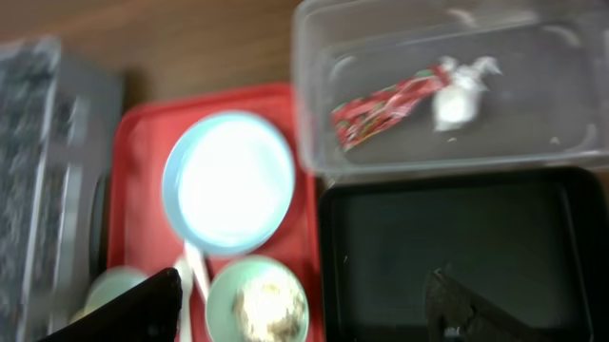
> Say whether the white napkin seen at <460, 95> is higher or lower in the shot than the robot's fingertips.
Higher
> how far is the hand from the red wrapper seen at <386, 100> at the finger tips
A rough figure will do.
About 30 cm
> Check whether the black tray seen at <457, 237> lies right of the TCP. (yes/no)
Yes
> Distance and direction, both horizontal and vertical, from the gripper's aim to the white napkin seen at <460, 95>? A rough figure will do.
16 cm to the right and 1 cm up
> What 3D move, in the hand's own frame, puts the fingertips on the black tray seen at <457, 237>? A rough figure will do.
17 cm to the right, 14 cm down and 21 cm forward
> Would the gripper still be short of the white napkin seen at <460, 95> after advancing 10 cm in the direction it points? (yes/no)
Yes
